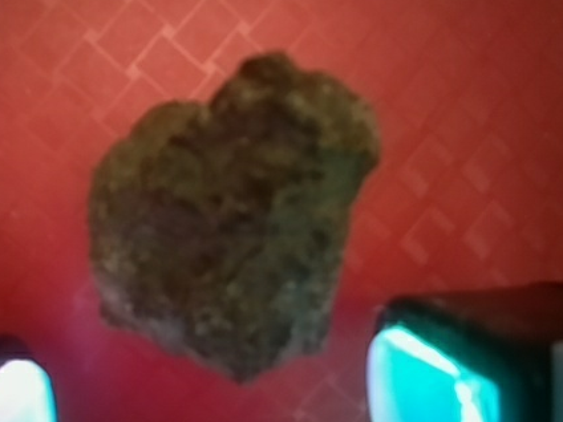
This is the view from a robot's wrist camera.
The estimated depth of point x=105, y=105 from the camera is 0.065 m.
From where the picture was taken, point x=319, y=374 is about 0.076 m away.
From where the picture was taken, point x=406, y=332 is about 0.066 m away.
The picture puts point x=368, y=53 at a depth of 0.074 m.
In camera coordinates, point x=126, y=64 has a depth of 0.066 m.
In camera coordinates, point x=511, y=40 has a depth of 0.080 m.
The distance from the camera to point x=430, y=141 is 0.078 m.
